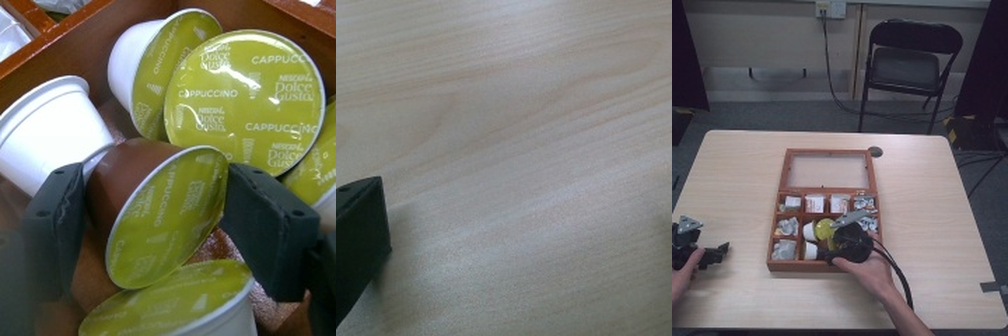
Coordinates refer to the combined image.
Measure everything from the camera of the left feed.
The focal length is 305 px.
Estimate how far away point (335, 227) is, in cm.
8.6
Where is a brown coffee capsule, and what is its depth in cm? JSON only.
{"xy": [161, 210], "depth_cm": 7.9}
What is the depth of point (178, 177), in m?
0.078
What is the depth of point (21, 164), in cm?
10.4
